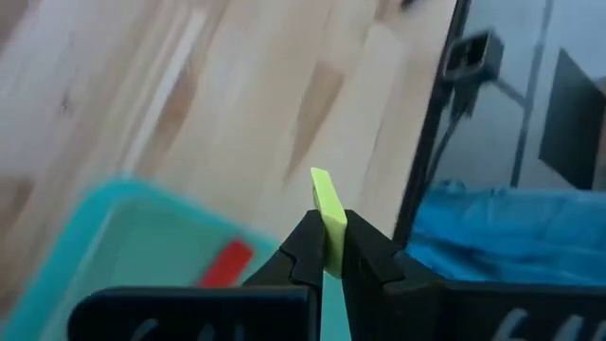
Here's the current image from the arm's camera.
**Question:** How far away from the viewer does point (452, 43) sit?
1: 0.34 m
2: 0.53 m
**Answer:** 1

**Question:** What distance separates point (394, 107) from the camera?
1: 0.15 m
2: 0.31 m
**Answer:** 2

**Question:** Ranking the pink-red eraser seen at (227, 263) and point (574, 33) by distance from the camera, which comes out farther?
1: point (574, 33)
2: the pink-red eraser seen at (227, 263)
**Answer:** 1

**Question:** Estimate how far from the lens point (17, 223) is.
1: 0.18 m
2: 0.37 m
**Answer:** 1

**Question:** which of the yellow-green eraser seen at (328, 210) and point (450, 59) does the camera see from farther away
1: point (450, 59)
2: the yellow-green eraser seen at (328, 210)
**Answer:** 1

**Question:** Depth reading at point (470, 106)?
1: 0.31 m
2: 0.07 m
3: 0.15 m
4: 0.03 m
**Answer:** 1

